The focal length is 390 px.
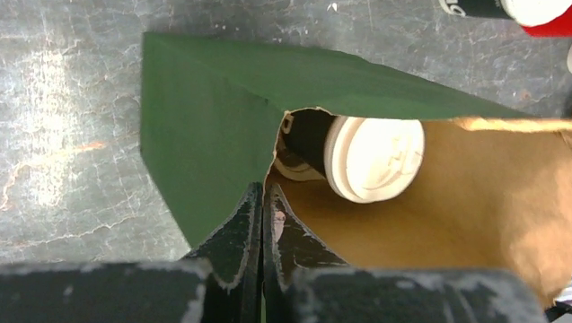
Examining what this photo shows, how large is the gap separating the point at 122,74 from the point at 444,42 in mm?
380

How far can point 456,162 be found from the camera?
11.70 inches

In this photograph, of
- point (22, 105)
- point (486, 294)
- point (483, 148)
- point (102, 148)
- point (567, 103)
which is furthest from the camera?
point (567, 103)

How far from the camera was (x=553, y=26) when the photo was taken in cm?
49.0

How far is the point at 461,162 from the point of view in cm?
29.4

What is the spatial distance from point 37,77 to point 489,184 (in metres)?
0.37

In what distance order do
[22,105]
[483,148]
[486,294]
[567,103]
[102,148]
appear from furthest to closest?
[567,103]
[102,148]
[22,105]
[483,148]
[486,294]

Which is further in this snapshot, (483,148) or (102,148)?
(102,148)

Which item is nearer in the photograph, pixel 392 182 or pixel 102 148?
pixel 392 182

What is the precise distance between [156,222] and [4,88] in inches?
7.39

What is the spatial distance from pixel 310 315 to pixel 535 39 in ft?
2.10

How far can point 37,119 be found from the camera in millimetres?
336

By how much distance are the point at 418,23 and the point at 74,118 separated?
39.0 cm

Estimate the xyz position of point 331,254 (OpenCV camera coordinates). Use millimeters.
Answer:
(9, 19, 82)

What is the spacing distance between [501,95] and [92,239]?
1.795ft

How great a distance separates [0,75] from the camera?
316mm

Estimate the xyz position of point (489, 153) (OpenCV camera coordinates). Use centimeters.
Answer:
(14.0, -0.5, 27.3)

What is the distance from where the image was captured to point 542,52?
55.3cm

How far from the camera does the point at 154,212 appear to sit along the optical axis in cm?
40.5

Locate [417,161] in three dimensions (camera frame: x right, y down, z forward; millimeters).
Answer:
(103, 0, 312)

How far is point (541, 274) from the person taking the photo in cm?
23.6

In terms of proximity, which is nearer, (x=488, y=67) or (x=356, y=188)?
(x=356, y=188)

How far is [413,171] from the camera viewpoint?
31.4cm
